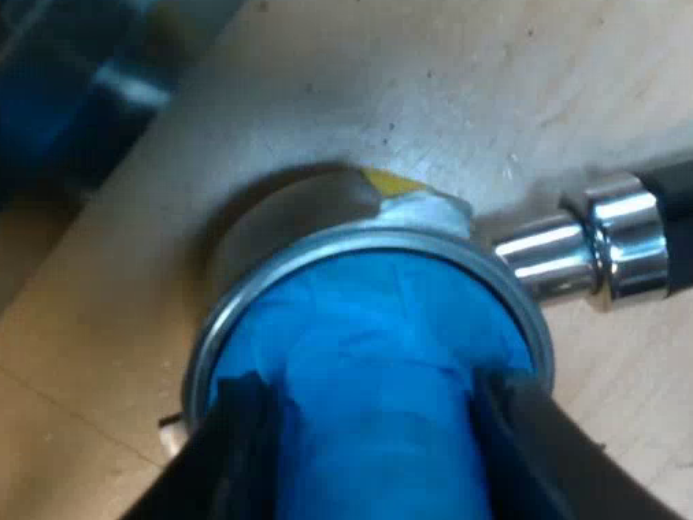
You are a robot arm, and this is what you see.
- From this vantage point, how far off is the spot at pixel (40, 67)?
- 10.7 cm
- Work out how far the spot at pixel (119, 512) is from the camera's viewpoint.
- 17.0 cm
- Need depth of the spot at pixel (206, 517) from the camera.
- 8.2 cm
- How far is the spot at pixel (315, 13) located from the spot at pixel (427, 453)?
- 10.1 cm
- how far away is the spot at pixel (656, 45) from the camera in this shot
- 17.4 cm
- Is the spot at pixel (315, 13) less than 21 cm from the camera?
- Yep
